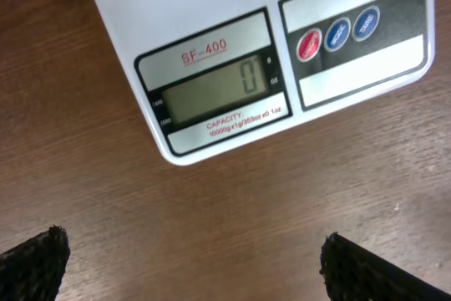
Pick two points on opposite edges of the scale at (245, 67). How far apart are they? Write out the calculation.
True span ≈ 14.9 cm
Edge pixels: (129, 82), (412, 82)
Span in pixels = 412 − 129 = 283 px
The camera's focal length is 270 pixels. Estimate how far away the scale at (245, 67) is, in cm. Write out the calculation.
Depth = focal length × true span / span in pixels = 270 × 14.9 / 283 = 14.2 cm
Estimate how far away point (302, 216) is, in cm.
17.6
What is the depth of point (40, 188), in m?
0.167
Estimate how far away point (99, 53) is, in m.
0.149
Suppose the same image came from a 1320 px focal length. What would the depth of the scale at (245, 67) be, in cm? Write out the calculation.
Depth = focal length × true span / span in pixels = 1320 × 14.9 / 283 = 69.5 cm
